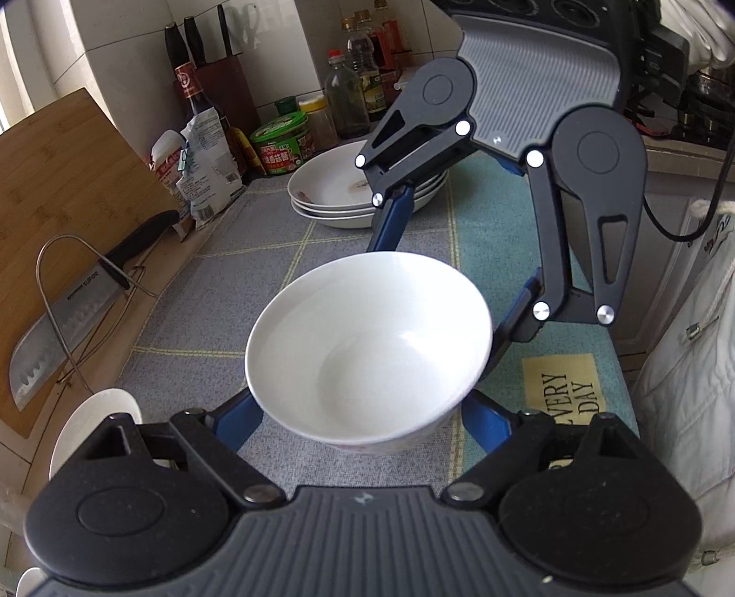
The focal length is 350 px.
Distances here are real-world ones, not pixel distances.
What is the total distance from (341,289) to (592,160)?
5.39 inches

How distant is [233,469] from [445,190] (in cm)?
38.1

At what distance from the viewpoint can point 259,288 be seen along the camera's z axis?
0.33 metres

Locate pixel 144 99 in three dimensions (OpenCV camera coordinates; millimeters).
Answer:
(-376, -342, 426)

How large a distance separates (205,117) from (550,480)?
57.3 cm

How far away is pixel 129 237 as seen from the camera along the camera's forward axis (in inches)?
12.63

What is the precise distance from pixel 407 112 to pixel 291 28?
1.732 feet

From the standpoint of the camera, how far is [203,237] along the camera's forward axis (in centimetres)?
45.1

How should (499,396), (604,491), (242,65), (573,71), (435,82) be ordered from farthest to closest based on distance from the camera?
1. (242,65)
2. (499,396)
3. (435,82)
4. (573,71)
5. (604,491)

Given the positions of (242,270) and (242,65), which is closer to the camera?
(242,270)

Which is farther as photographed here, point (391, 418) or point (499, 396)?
point (499, 396)

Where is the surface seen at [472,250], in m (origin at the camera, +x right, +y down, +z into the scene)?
(0.095, -0.044, 0.304)

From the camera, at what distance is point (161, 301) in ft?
1.17

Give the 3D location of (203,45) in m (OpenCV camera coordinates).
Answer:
(-0.312, -0.491, 0.478)

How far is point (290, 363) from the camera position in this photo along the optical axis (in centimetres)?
16.3

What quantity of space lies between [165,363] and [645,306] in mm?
1129

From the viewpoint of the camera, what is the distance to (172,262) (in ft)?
1.39

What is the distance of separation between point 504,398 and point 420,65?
1000 mm

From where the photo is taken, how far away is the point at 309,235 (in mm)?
380

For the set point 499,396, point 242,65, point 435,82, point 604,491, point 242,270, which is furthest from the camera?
point 242,65

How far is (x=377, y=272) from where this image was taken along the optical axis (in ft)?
0.60

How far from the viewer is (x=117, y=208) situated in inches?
12.90

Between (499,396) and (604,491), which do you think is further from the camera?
(499,396)
